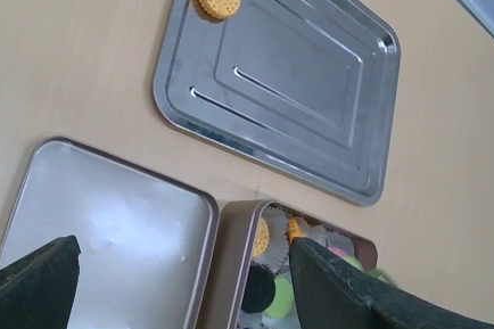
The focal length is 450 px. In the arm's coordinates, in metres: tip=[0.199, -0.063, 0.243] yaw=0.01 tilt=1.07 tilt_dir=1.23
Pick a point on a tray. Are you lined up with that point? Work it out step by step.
Tray: at (287, 82)
Where the gripper would land, going straight down: (34, 239)
Offset right in the picture ≈ 0.275 m
Offset up in the picture ≈ 0.175 m
Picture right, in the arm's axes = (cos(yaw), sin(yaw)) = (cos(0.01), sin(0.01)) = (1.000, 0.010)
Picture up, in the arm's axes = (-sin(yaw), cos(yaw)) = (-0.010, 1.000)
Move = offset right × picture right + offset up × picture up = 0.275 × (1.000, 0.010) + 0.175 × (-0.010, 1.000) = (0.273, 0.178) m
Goal = tip + move = (0.199, -0.063) + (0.273, 0.178) = (0.472, 0.115) m
Distance to move = √(0.273² + 0.178²) = 0.326 m
Lined up (within 0.02 m)? 0.326 ≥ 0.02, so no
